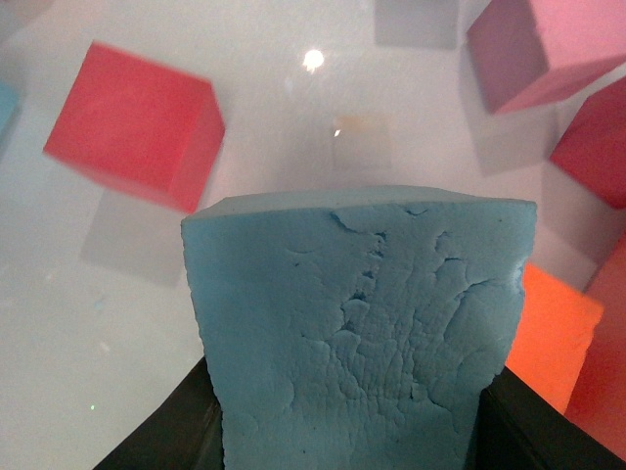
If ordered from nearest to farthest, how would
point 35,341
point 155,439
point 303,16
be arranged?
point 155,439 → point 35,341 → point 303,16

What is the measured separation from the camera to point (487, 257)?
0.222 ft

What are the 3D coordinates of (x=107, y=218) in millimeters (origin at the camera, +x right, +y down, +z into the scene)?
(-122, -12, 230)

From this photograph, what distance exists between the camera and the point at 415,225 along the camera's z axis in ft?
0.215

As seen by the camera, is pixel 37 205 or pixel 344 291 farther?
pixel 37 205

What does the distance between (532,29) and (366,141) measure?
10.8 centimetres

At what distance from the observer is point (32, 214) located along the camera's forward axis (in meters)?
0.225

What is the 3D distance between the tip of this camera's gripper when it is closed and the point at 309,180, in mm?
158

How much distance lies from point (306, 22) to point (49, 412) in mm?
285

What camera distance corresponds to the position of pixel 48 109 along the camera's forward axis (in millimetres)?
232

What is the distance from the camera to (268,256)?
65 mm

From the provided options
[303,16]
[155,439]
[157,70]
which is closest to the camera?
[155,439]

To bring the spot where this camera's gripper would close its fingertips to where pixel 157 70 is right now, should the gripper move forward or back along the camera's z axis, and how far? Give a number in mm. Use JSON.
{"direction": "forward", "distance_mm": 85}

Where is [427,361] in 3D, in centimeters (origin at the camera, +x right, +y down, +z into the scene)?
(2.1, 2.2, 7.1)

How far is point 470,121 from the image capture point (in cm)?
26.6

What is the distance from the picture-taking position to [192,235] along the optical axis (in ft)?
0.209

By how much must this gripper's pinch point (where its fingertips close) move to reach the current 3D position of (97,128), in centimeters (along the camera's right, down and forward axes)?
(-10.6, -7.3, 7.5)

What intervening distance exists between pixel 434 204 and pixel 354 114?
0.674ft

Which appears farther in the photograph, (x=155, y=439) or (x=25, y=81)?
(x=25, y=81)

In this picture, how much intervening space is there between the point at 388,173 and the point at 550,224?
118mm

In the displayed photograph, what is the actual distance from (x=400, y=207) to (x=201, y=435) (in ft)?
0.162

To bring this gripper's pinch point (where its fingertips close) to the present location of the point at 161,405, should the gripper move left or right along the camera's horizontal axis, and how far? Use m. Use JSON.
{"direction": "left", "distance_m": 0.034}

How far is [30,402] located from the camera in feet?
0.708

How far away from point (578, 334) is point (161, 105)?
228mm

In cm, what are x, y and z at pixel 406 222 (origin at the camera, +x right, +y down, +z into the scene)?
(1.6, -0.3, 6.5)

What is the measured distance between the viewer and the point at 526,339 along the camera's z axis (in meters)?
0.184
